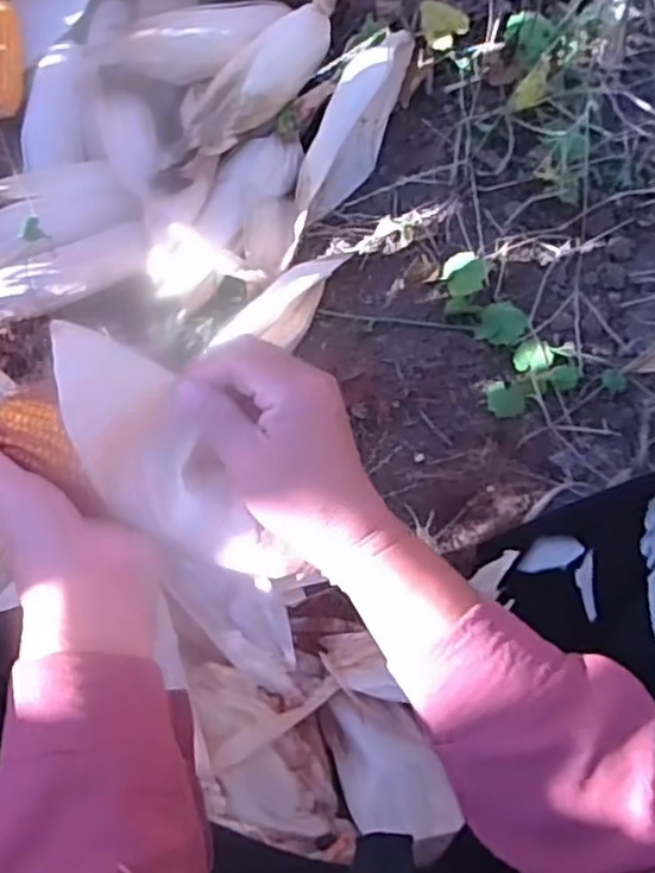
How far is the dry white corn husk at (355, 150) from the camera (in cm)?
76.9
